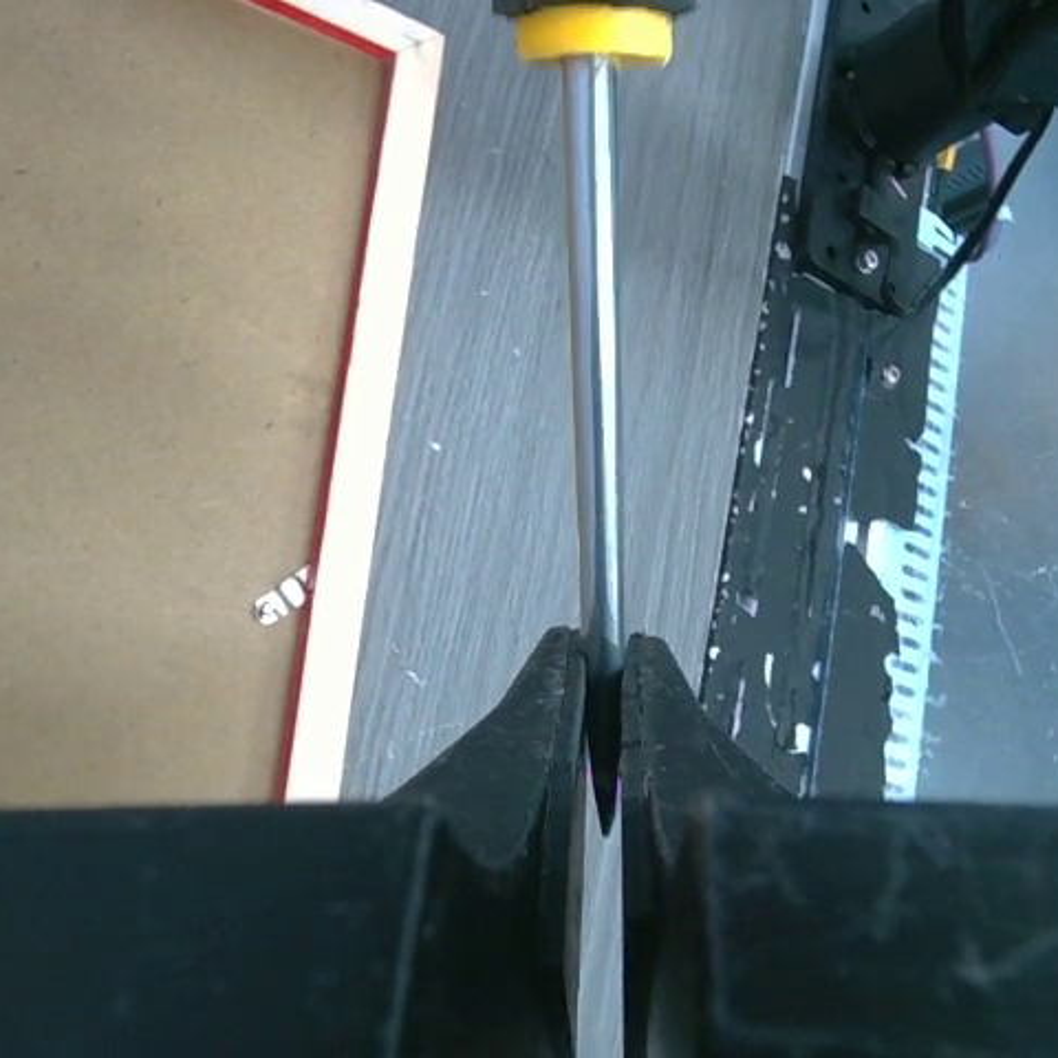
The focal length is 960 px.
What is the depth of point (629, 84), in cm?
39.2
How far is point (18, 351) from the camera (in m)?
0.251
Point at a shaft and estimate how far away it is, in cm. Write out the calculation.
Location: (589, 67)
Opposite edges: (586, 55), (609, 683)
Size in pixels = sqrt((609 - 586)^2 + (683 - 55)^2) = 628 px
Physical size ≈ 7.4 cm
Distance = focal length * physical size / size in pixels = 960 * 7.4 / 628 = 11.3 cm
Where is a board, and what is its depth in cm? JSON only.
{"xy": [51, 230], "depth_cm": 25.9}
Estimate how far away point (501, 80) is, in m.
0.358
